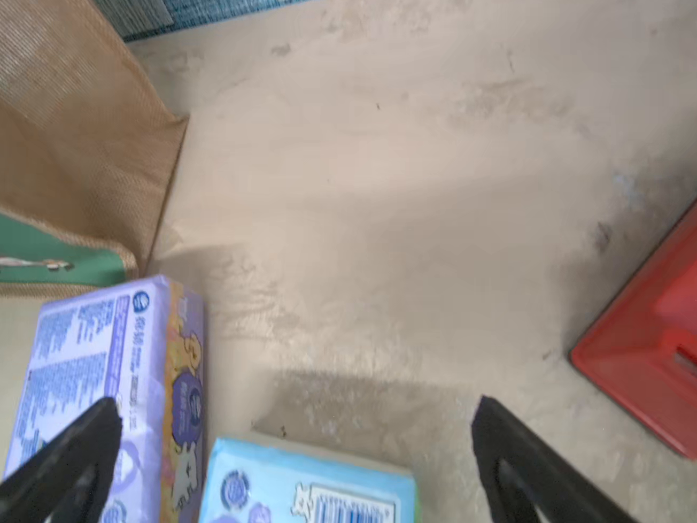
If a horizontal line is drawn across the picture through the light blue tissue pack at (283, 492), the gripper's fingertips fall above it.
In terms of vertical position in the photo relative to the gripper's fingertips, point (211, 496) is further down.
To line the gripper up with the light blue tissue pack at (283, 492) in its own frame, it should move 0.7 centimeters to the left and 8.9 centimeters down.
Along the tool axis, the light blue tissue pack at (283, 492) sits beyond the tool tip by 3.2 centimeters.
